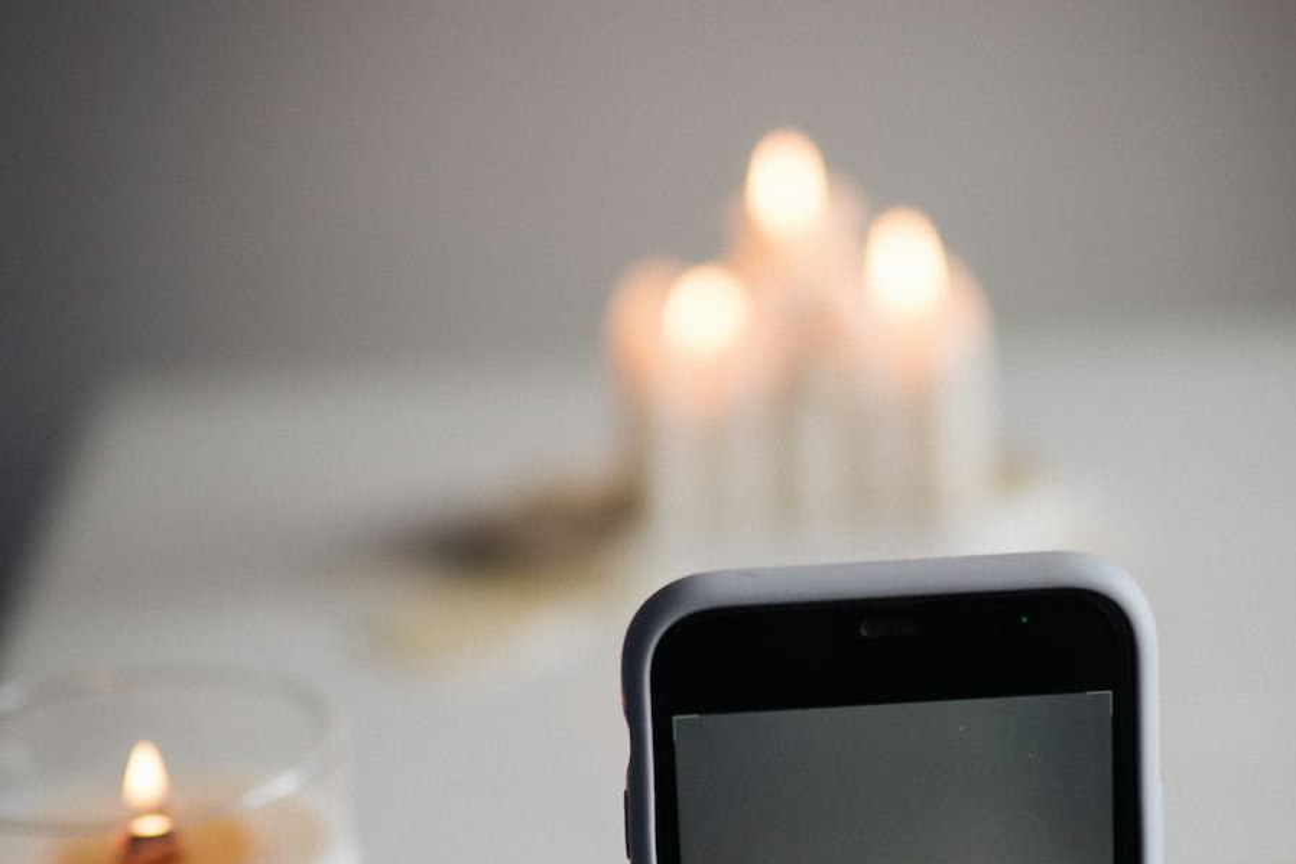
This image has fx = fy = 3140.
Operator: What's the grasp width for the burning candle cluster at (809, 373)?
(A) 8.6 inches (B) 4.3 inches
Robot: B
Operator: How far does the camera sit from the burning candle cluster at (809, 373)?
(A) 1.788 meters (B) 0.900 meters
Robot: B
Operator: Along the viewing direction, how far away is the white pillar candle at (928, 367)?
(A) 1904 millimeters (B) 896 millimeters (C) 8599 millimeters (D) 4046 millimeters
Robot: B
